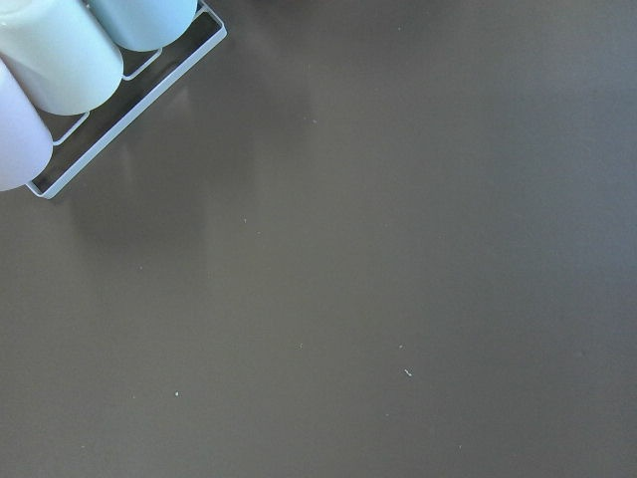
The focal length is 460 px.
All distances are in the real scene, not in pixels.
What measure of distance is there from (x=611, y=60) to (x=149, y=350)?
19.78 inches

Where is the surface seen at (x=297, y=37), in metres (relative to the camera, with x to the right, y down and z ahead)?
(-0.020, -0.190, 0.431)

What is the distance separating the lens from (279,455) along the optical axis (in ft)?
1.335

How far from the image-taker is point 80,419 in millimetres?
407

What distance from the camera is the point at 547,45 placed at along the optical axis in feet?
1.420

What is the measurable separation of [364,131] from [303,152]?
0.060 metres

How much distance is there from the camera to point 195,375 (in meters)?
0.411

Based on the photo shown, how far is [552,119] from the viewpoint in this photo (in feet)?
1.406

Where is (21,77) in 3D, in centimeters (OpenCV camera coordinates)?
(-19.4, -10.7, 30.0)

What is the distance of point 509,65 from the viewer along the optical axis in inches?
16.98

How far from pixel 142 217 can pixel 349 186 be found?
190 mm

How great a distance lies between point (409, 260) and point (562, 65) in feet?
0.767

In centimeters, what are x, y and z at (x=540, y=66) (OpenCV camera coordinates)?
(20.7, -16.4, 43.2)

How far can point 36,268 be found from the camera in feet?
1.365

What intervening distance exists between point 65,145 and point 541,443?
1.657 ft

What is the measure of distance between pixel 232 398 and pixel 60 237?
21.3cm

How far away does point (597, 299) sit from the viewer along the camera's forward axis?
0.418 meters

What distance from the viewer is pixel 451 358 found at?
413 millimetres
